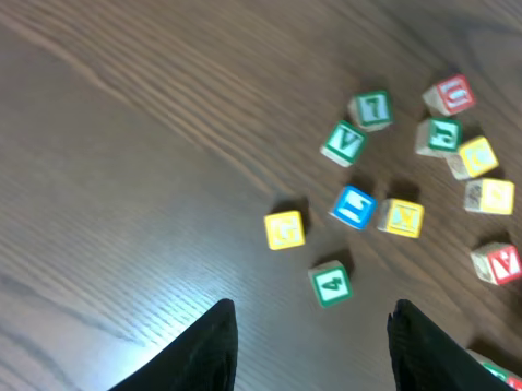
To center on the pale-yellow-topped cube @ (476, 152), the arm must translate right.
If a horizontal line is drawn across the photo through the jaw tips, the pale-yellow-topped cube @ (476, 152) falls above it.
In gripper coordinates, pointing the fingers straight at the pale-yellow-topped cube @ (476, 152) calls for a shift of 15.4 cm right and 3.6 cm down.
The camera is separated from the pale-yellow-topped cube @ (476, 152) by 32.7 cm.
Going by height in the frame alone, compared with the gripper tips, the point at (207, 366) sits lower.
